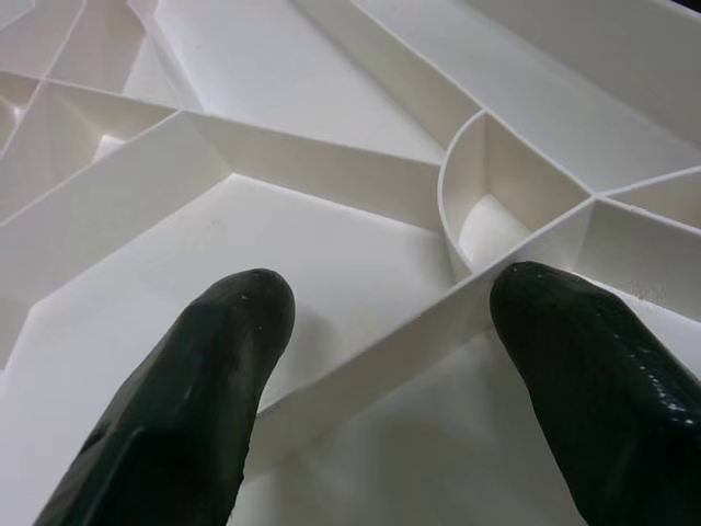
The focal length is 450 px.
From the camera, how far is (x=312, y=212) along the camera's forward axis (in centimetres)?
14.8

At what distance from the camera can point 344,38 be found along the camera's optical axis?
0.594 ft

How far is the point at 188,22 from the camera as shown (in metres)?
0.230

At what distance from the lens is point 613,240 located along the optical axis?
3.91 inches

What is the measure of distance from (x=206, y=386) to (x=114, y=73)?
0.695 ft

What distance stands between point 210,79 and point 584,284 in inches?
7.16

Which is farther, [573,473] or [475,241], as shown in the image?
[475,241]

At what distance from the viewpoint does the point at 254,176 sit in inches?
6.26

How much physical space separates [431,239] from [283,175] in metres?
0.054

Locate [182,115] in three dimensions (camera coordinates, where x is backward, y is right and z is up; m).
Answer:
(-0.149, -0.058, 0.050)

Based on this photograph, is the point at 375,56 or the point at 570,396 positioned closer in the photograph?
the point at 570,396

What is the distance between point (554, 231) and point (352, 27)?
0.411 ft

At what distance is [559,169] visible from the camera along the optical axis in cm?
10.1

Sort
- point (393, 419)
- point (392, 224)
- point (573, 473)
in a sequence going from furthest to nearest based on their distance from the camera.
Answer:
point (392, 224) > point (393, 419) > point (573, 473)

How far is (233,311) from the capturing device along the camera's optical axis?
2.99 inches

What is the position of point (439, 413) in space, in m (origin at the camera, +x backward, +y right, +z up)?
(-0.106, 0.020, -0.036)

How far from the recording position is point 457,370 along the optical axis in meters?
0.109

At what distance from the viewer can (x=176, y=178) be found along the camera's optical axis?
160 mm

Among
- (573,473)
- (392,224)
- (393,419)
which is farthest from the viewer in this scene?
(392,224)

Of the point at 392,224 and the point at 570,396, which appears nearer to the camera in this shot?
the point at 570,396

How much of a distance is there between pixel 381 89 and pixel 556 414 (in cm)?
13.5

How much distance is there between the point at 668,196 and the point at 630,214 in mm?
16

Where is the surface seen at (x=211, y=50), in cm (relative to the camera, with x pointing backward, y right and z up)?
(-21.2, -6.8, 10.2)
